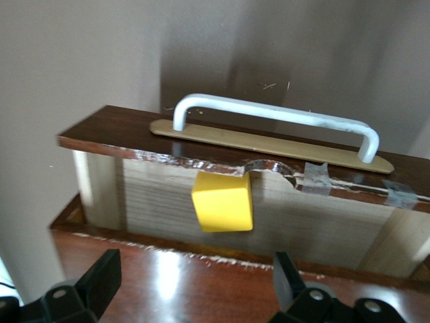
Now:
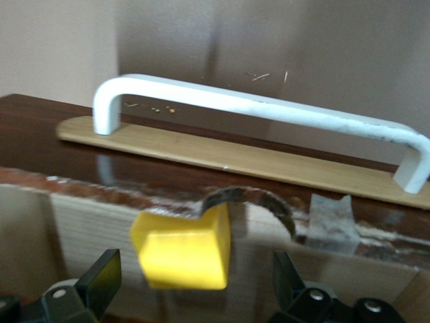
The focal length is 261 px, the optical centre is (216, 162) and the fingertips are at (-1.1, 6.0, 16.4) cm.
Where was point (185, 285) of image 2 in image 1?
[225, 228]
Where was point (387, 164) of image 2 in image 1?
[353, 147]
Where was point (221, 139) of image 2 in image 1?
[248, 132]
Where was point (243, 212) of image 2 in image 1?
[261, 184]
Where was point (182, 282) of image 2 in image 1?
[223, 225]
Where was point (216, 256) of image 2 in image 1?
[247, 206]
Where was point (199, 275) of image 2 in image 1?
[235, 218]
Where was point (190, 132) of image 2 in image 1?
[228, 128]
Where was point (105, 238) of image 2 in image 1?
[159, 206]
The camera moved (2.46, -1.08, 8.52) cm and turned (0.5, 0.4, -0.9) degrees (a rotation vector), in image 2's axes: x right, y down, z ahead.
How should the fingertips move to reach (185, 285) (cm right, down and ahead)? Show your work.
Match in image 1: (225, 228)
Lens distortion: small
Corrected for the turn = (225, 228) rotated by (-0.5, -0.4, 0.9) degrees = (222, 231)
Shift in y = 231 − 285 = -54 px
Pixels from centre = 231 − 162 = 69 px
Depth = (focal length × move down − pixels from centre × move ahead) ÷ shift = (261 × (-1.08) − 69 × 8.52) ÷ (-54) = (-281.88 − 587.88) ÷ (-54) = -869.76 ÷ (-54) = 16.1 cm
Right of the camera = (x − centre x) × depth ÷ focal length = (185 − 216) × 16.1 ÷ 261 = -1.9 cm
Down from the camera = (y − centre y) × depth ÷ focal length = (285 − 162) × 16.1 ÷ 261 = 7.6 cm
From the fingertips = (right, down, depth) − fingertips = (-1.9, 7.6, 16.1) − (-1.1, 6.0, 16.4) = (-0.8, 1.6, -0.3) cm
Between the fingers? maybe
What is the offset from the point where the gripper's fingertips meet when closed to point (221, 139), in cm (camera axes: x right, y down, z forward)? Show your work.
Match in image 1: (248, 132)
Lens distortion: small
Corrected for the turn = (248, 132) rotated by (-0.5, -0.4, 0.9) degrees = (247, 135)
Shift in x = 247 − 221 = 26 px
Pixels from centre = 247 − 216 = 31 px
Depth = (focal length × move right − pixels from centre × move ahead) ÷ shift = (261 × 2.46 − 31 × 8.52) ÷ 26 = (642.06 − 264.12) ÷ 26 = 377.94 ÷ 26 = 14.5 cm
Right of the camera = (x − centre x) × depth ÷ focal length = (221 − 216) × 14.5 ÷ 261 = 0.3 cm
Down from the camera = (y − centre y) × depth ÷ focal length = (139 − 162) × 14.5 ÷ 261 = -1.3 cm
From the fingertips = (right, down, depth) − fingertips = (0.3, -1.3, 14.5) − (-1.1, 6.0, 16.4) = (1.4, -7.3, -1.9) cm
Between the fingers? no
